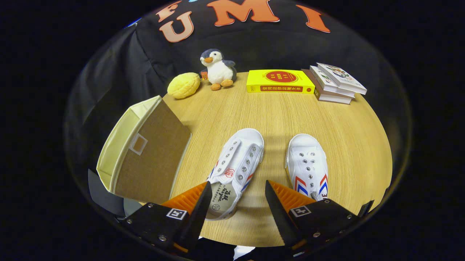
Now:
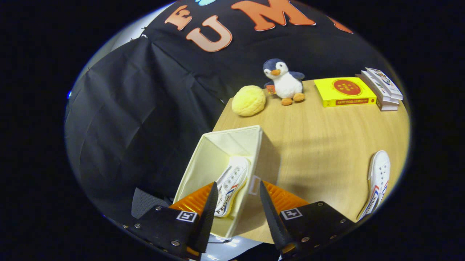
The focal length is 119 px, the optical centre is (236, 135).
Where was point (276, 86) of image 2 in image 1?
[208, 72]
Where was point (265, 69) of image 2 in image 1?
[201, 57]
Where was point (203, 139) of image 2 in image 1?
[129, 111]
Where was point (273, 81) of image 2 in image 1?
[207, 68]
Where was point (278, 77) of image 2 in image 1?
[210, 64]
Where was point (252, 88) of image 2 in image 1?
[189, 74]
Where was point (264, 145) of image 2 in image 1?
[159, 112]
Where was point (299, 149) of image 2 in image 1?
[208, 126]
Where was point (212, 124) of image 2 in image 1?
hidden
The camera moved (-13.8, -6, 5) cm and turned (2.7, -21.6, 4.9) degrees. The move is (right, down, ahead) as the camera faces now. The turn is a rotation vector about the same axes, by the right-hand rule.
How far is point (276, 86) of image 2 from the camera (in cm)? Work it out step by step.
Match in image 1: (208, 72)
Lens distortion: too large to triangulate
Estimated depth ~ 44.1 cm
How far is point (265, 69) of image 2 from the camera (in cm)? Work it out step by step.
Match in image 1: (201, 57)
Lens distortion: too large to triangulate
Estimated depth ~ 39.5 cm
